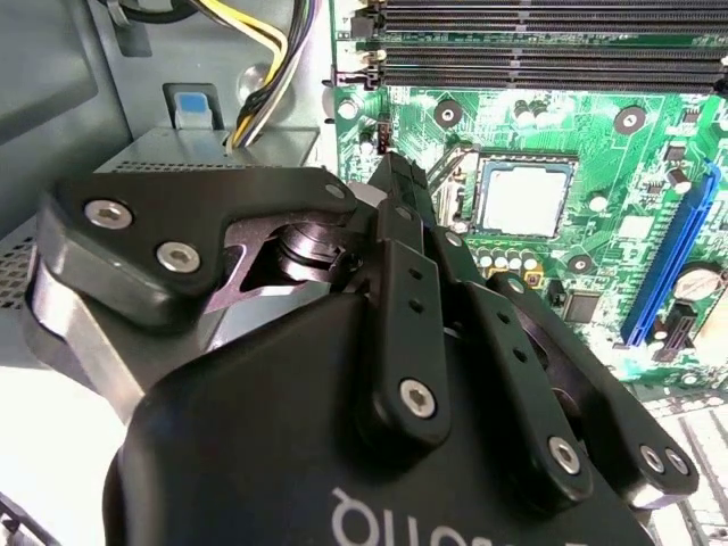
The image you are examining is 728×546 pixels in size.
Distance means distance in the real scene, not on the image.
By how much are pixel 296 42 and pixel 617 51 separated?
0.12 meters

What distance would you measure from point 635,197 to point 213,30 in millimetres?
205

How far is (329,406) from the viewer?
0.07 metres

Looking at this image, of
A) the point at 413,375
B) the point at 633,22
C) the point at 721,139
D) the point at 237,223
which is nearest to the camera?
the point at 413,375

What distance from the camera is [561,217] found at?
214 millimetres

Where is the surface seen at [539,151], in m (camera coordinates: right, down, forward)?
(0.079, -0.053, 0.200)

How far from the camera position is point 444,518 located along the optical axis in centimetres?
6.3

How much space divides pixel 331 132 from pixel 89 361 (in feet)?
0.54

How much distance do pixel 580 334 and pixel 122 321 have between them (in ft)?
0.83

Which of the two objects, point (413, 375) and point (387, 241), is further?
point (387, 241)

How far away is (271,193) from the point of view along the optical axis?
4.18 inches

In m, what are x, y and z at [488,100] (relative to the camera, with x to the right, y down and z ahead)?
(0.054, -0.072, 0.189)

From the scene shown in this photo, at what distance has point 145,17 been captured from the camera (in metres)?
0.19

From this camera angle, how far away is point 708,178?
18.3 cm

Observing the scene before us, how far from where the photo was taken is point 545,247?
230 mm

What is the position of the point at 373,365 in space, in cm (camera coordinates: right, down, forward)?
(0.2, 1.5, 7.3)

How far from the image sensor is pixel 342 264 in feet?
0.41

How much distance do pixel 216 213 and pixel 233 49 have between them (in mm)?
142

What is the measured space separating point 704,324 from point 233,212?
10.39 inches

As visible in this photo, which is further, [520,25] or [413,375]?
[520,25]

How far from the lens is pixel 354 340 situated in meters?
0.08

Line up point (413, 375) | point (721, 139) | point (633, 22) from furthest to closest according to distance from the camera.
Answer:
1. point (721, 139)
2. point (633, 22)
3. point (413, 375)
